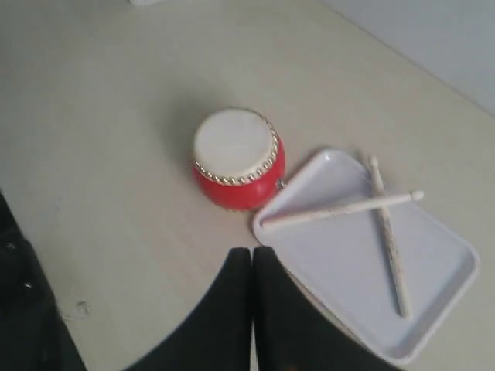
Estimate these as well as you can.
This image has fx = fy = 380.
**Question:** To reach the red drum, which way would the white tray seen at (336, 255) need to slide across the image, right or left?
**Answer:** Left

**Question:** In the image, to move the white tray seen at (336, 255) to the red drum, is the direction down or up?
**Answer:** Up

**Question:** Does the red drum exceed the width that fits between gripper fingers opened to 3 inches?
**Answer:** Yes

